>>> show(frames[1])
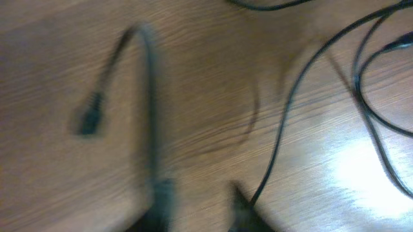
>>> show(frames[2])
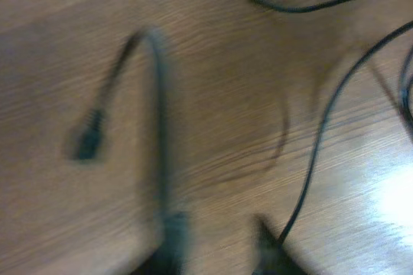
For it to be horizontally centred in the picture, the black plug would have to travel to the right.
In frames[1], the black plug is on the left.
